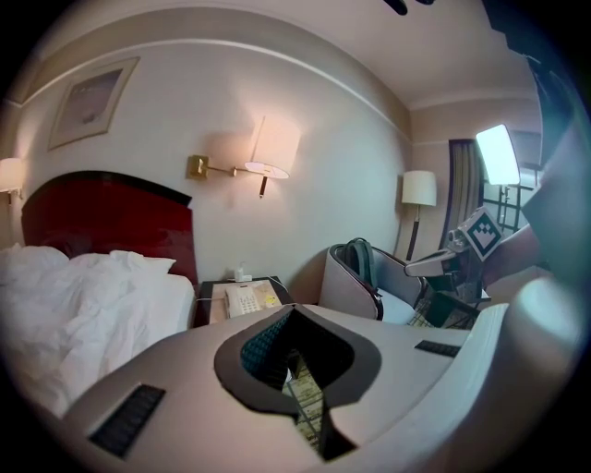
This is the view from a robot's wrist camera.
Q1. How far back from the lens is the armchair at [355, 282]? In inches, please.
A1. 28.8 inches

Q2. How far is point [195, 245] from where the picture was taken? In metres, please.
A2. 0.739 metres

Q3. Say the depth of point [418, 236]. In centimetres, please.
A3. 149.7 centimetres

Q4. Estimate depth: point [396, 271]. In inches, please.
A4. 41.1 inches

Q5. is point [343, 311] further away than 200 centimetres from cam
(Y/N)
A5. N

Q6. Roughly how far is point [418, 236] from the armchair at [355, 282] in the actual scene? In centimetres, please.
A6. 154.5 centimetres

